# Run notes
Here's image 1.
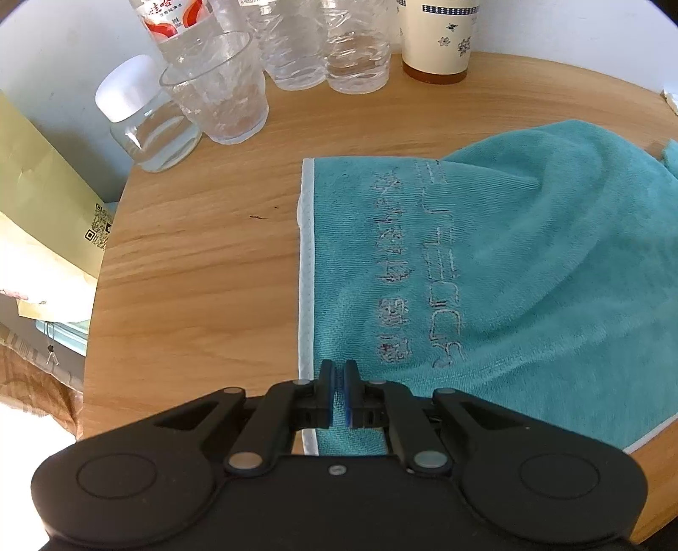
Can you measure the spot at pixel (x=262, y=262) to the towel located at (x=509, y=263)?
approximately 0.153 meters
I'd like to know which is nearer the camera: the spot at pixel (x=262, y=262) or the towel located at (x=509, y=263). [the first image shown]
the towel located at (x=509, y=263)
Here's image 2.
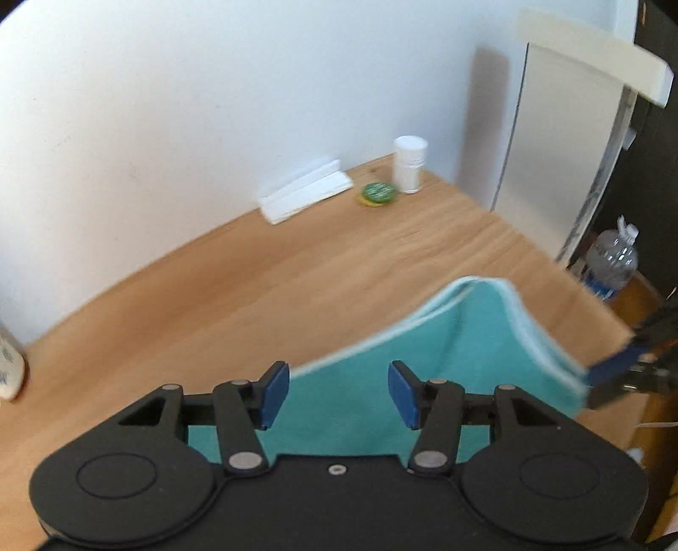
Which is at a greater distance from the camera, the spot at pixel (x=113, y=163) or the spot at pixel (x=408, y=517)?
the spot at pixel (x=113, y=163)
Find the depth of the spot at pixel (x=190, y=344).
approximately 0.254 meters
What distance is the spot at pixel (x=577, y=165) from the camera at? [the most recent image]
approximately 0.390 meters
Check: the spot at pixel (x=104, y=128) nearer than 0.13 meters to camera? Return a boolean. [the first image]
false
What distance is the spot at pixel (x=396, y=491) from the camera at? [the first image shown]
approximately 0.050 meters
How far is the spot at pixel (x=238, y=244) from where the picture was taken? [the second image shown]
approximately 0.327 meters
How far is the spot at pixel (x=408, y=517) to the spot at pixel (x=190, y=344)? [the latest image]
approximately 0.252 meters
